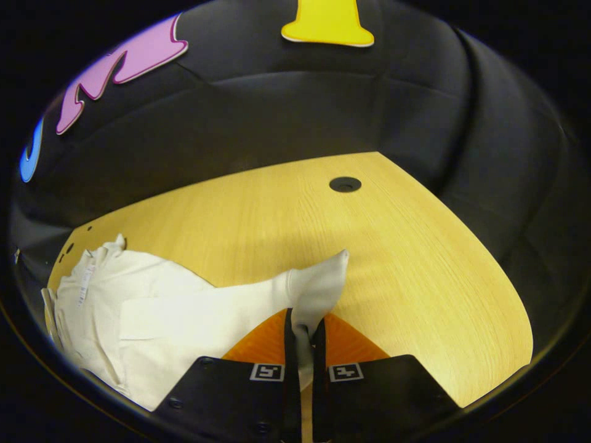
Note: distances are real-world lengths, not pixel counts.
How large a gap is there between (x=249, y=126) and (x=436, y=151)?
0.434m

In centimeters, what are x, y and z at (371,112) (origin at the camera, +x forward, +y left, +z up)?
(31.9, -15.0, 24.9)

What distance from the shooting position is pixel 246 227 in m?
0.255

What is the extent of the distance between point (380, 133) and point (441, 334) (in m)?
0.417

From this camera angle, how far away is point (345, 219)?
0.237 m

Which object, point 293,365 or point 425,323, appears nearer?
point 293,365

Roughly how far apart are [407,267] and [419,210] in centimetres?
11.1

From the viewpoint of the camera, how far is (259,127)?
32.6 cm

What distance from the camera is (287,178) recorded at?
34.7cm

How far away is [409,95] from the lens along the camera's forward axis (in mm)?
279

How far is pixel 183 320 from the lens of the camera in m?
0.149

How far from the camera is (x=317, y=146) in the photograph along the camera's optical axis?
14.98 inches

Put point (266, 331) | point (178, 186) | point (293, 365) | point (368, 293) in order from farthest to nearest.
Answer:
point (178, 186)
point (368, 293)
point (266, 331)
point (293, 365)

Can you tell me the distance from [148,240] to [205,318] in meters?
0.222

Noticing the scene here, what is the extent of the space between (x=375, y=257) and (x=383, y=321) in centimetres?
7.5

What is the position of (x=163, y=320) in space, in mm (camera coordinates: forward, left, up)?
(148, 142, -117)

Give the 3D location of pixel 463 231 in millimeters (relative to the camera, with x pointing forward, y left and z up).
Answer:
(183, -213, -13)

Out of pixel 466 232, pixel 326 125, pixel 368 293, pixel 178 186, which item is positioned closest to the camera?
pixel 368 293

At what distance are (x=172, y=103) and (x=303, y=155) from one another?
29.7cm

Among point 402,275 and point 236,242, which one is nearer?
point 402,275

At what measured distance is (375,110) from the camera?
315mm

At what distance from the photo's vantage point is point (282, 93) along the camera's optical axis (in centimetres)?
27.6
